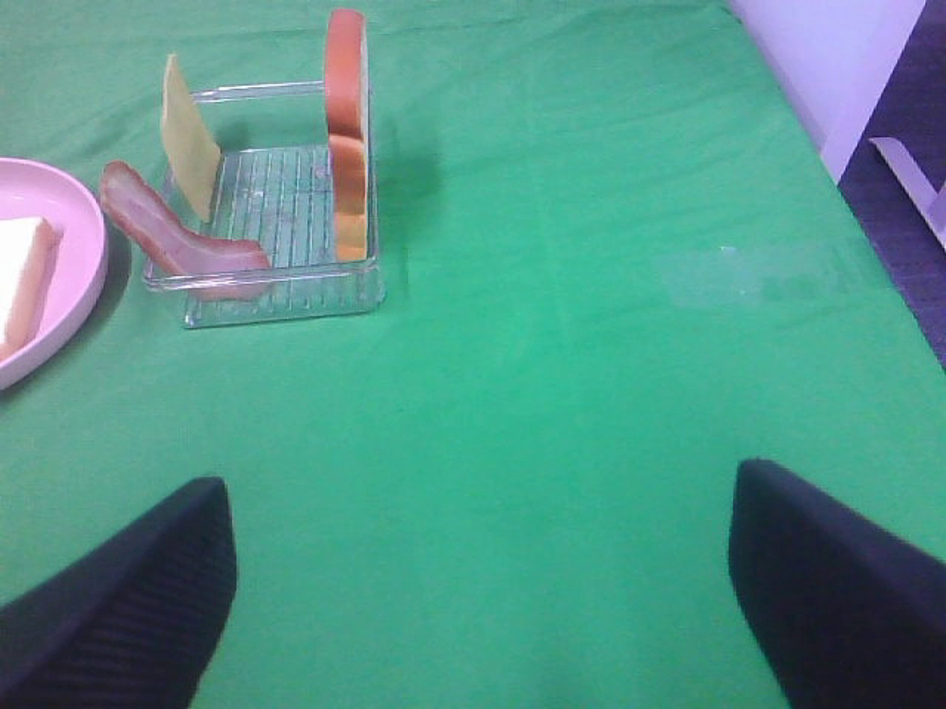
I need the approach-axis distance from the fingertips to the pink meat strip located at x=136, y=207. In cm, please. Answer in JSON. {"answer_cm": 31.7}
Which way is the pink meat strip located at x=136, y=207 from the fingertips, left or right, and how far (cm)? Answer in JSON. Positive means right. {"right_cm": -18.2}
